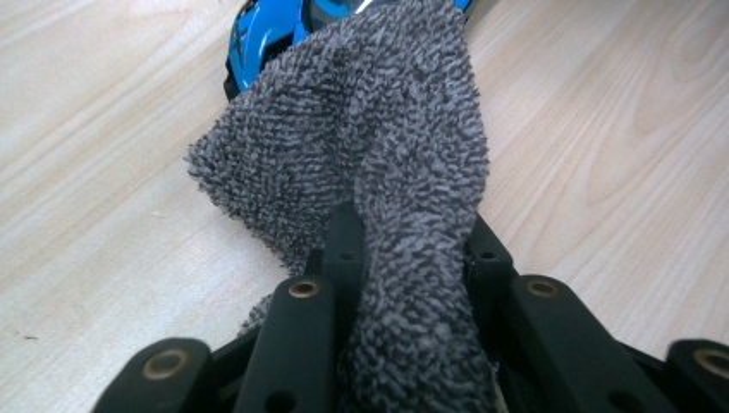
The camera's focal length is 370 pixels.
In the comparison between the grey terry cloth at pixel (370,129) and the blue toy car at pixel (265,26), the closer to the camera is the grey terry cloth.
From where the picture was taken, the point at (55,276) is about 116 mm away.
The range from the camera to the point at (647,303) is 137 mm.
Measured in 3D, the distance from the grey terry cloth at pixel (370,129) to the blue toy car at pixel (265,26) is 66 mm.
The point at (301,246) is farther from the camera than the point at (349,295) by 25 mm.
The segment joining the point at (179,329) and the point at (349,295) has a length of 72 mm.
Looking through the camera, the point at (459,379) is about 62 mm away.
